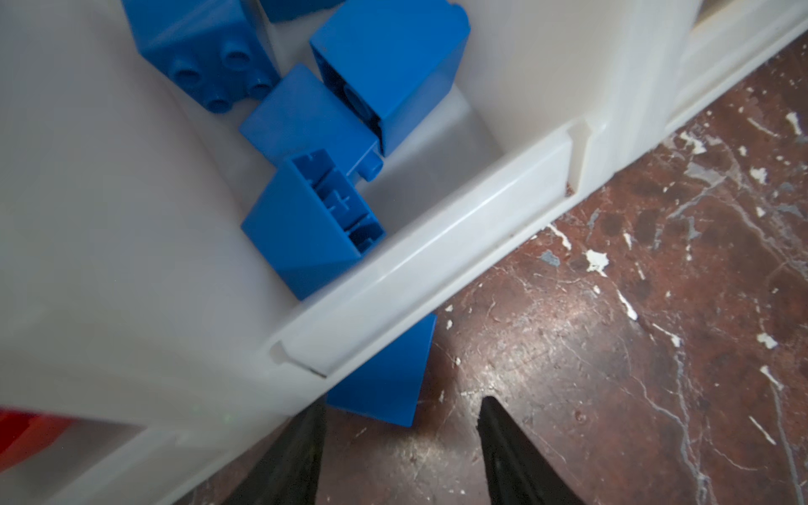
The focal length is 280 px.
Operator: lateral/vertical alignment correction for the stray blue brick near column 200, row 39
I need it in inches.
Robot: 2.3 left, 4.0 up
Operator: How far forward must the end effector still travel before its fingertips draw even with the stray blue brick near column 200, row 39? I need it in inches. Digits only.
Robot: 1.6
